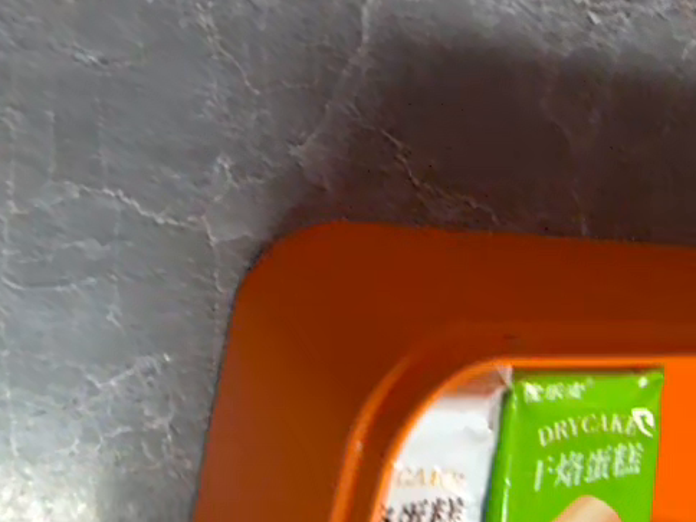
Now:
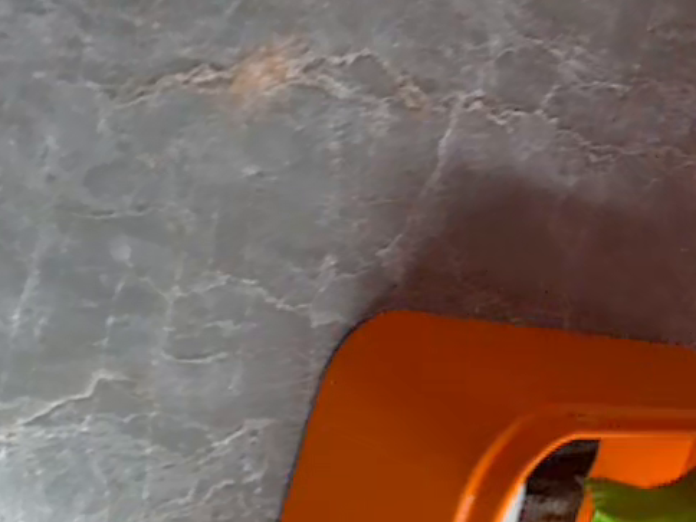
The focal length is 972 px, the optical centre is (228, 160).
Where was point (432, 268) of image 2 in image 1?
[374, 167]
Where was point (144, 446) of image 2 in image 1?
[1, 390]
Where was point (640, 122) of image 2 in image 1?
out of view
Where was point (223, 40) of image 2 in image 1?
out of view
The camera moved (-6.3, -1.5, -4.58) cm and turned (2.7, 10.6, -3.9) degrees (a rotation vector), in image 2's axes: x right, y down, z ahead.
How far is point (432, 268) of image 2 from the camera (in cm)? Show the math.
Match in image 1: (374, 167)
Lens distortion: small, but non-square pixels can throw off triangulation
Depth by eye ≈ 26.1 cm
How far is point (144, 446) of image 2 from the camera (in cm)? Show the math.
Match in image 1: (1, 390)
Lens distortion: small, but non-square pixels can throw off triangulation
Depth by eye ≈ 22.5 cm
